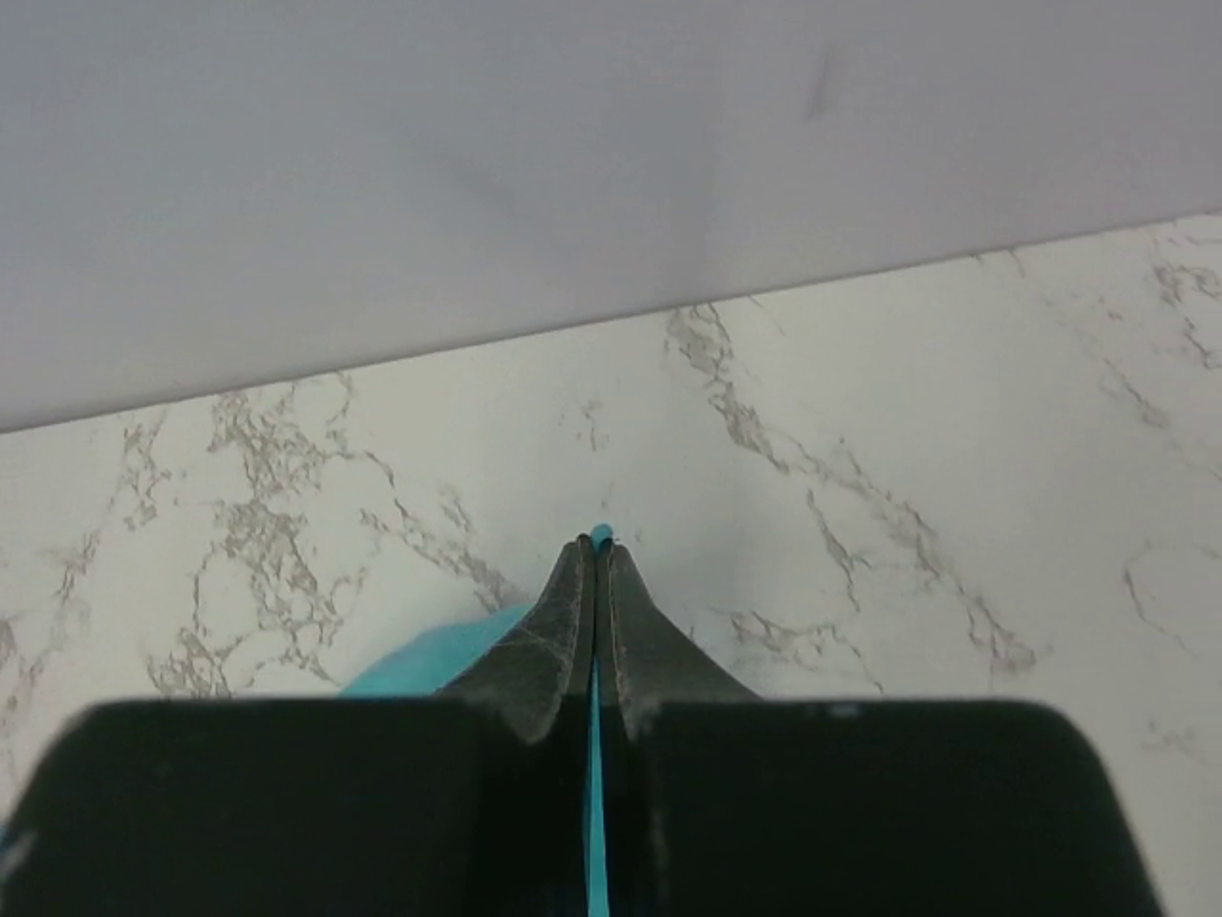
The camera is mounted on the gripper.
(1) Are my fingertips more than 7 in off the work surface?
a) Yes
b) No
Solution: b) No
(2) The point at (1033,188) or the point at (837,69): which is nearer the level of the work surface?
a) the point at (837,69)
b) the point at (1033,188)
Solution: b) the point at (1033,188)
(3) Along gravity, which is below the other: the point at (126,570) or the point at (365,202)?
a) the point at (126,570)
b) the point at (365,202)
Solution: a) the point at (126,570)
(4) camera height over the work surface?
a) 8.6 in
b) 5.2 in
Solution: a) 8.6 in
